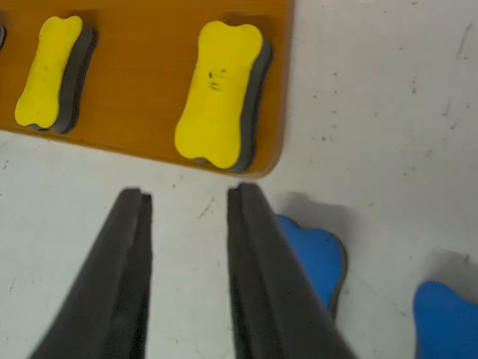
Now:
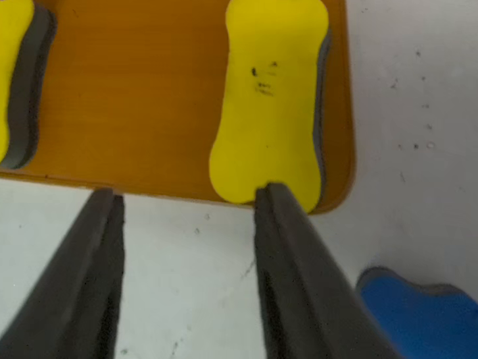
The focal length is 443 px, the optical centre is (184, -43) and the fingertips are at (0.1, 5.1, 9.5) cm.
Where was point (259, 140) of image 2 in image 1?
[207, 120]
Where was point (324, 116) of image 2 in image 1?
[260, 111]
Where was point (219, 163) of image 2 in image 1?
[181, 133]
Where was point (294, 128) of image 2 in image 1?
[229, 113]
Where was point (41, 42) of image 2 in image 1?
[86, 50]
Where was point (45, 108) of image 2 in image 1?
[85, 95]
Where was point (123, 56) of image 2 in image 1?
[138, 63]
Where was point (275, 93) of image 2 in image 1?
[221, 90]
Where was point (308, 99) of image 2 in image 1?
[240, 95]
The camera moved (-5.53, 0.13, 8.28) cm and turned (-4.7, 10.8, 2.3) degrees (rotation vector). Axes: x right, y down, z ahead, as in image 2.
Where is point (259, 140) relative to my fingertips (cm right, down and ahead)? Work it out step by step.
Match in image 1: (207, 120)
Lens distortion: small
Without the rotation = (207, 120) rotated by (4.7, -10.8, -2.3) degrees = (129, 81)
Parallax in x = 129 − 259 = -130 px
Pixels from centre = 129 − 184 = -55 px
Depth = (focal length × move right − pixels from centre × move ahead) ÷ parallax = (443 × (-5.53) − (-55) × 8.28) ÷ (-130) = (-2449.79 − (-455.4)) ÷ (-130) = -1994.39 ÷ (-130) = 15.3 cm
Right of the camera ≈ 2.6 cm
Down from the camera ≈ 5.9 cm
From the fingertips = (right, down, depth) − fingertips = (2.6, 5.9, 15.3) − (0.1, 5.1, 9.5) = (2.5, 0.8, 5.8) cm
Between the fingers? no
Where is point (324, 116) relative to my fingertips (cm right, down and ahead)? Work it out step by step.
Match in image 1: (260, 111)
Lens distortion: small
Without the rotation = (260, 111) rotated by (4.7, -10.8, -2.3) degrees = (180, 68)
Parallax in x = 180 − 324 = -144 px
Pixels from centre = 180 − 184 = -4 px
Depth = (focal length × move right − pixels from centre × move ahead) ÷ parallax = (443 × (-5.53) − (-4) × 8.28) ÷ (-144) = (-2449.79 − (-33.12)) ÷ (-144) = -2416.67 ÷ (-144) = 16.8 cm
Right of the camera ≈ 5.3 cm
Down from the camera ≈ 5.6 cm
From the fingertips = (right, down, depth) − fingertips = (5.3, 5.6, 16.8) − (0.1, 5.1, 9.5) = (5.2, 0.5, 7.3) cm
Between the fingers? no
